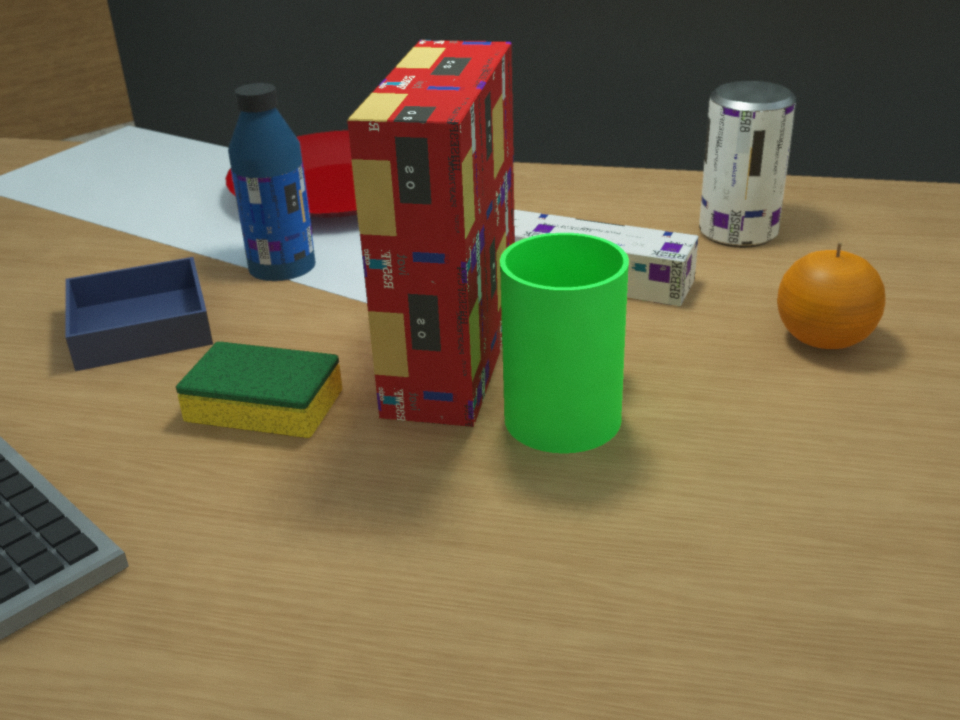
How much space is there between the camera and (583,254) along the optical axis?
2.056 feet

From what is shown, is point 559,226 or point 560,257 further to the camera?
point 559,226

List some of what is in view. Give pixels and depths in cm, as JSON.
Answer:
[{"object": "can", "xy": [746, 162], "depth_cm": 80.7}, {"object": "bottle", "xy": [270, 188], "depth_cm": 78.5}]

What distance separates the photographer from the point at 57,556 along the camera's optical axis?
1.770 ft

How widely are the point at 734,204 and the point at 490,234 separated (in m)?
0.270

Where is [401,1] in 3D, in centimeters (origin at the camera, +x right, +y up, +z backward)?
(-9.8, 44.6, -127.4)

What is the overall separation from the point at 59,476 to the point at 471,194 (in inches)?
11.87

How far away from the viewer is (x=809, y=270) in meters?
0.685

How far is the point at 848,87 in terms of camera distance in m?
1.212

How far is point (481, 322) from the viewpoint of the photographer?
0.644 m

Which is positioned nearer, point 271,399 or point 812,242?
point 271,399

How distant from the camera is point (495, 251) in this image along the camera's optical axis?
2.209 feet

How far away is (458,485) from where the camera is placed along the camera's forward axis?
1.968ft

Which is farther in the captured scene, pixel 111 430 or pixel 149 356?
pixel 149 356

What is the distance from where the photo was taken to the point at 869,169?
125.8 centimetres

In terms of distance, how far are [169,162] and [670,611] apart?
2.518 ft

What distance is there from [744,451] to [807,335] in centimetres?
12.0

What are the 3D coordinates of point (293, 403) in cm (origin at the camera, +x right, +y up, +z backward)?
(-11.5, -2.7, -63.0)
